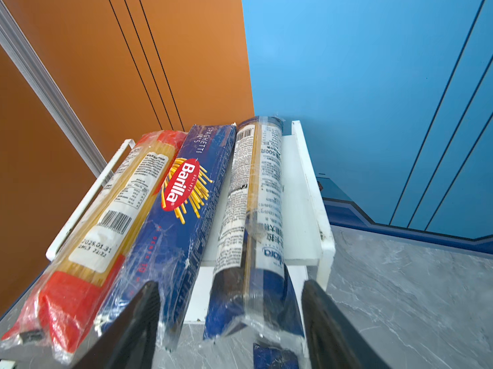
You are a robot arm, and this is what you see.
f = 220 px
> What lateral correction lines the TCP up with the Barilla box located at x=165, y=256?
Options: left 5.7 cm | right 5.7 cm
left 5.7 cm
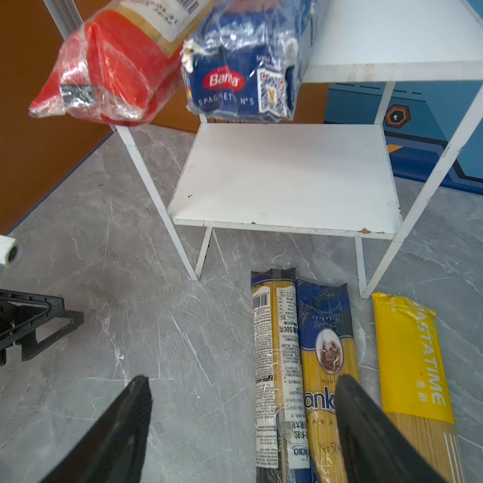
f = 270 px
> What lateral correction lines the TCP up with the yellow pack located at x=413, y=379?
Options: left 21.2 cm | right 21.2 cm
right 21.2 cm
